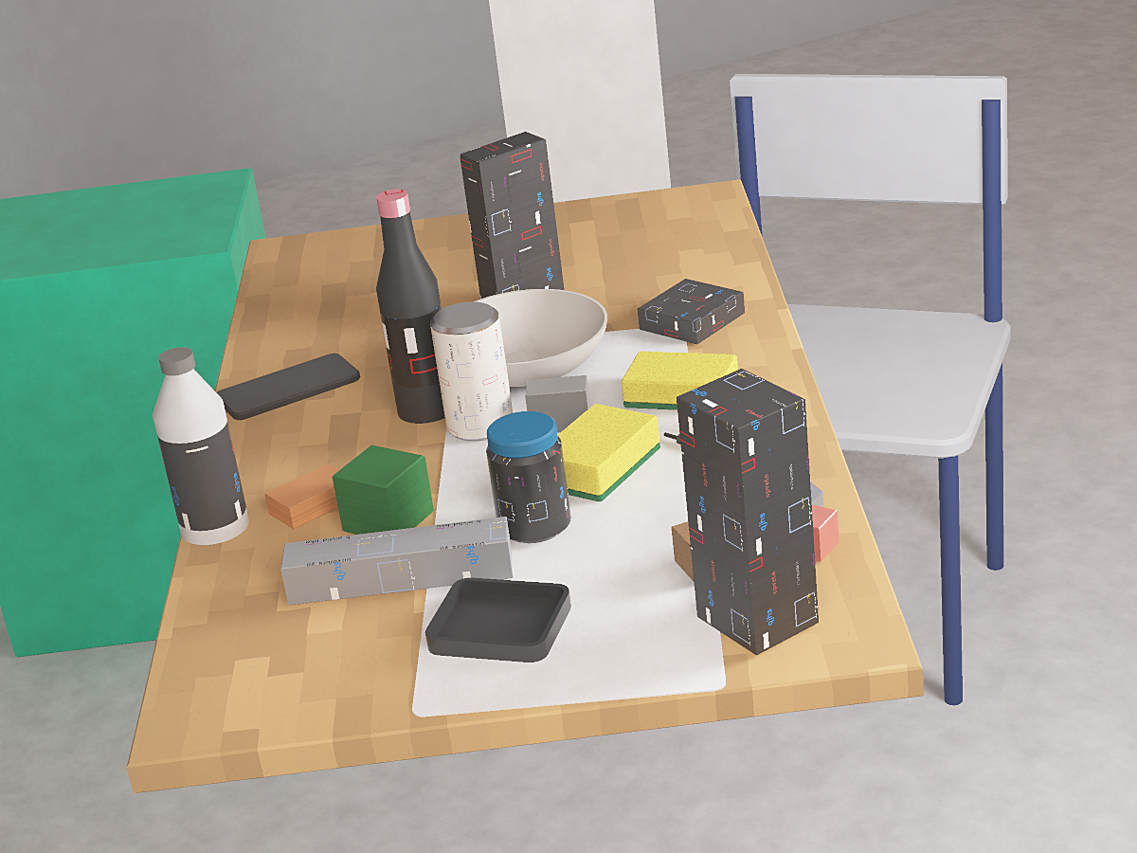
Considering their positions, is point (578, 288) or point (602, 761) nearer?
point (578, 288)

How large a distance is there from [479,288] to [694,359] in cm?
30.5

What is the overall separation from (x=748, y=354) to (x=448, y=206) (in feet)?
10.114

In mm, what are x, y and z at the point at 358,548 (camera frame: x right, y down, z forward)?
(-179, 104, 1661)

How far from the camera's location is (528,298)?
2067 mm

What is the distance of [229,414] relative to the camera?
1.996m

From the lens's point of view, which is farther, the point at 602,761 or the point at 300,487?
the point at 602,761

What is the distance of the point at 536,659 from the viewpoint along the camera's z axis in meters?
1.549

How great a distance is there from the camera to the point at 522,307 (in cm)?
206.8

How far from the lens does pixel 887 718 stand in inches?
115.63

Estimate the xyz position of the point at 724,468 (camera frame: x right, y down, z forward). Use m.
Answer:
(0.117, 0.032, 1.464)

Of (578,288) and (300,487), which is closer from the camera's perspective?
(300,487)

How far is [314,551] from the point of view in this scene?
1.665 metres

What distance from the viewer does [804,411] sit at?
57.59 inches

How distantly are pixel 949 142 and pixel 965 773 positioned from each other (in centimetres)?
93.7

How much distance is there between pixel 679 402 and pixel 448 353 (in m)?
0.414

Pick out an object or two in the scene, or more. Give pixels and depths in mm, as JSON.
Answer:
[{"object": "block", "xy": [559, 398], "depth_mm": 1866}, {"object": "bottle", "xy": [198, 453], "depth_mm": 1729}]

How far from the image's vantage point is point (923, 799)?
9.077 feet
